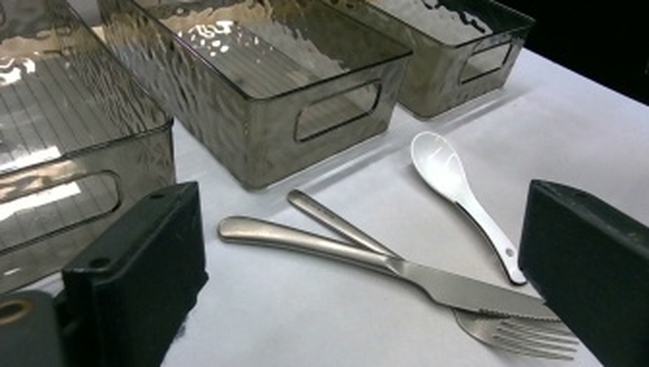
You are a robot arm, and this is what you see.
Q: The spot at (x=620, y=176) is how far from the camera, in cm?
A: 37.6cm.
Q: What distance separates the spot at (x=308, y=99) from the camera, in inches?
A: 10.6in.
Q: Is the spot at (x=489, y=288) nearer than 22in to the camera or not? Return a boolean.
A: True
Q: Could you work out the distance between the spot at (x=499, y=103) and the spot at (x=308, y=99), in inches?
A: 10.4in.
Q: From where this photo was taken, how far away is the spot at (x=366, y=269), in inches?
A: 10.3in.
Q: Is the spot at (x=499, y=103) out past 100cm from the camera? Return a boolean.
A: False
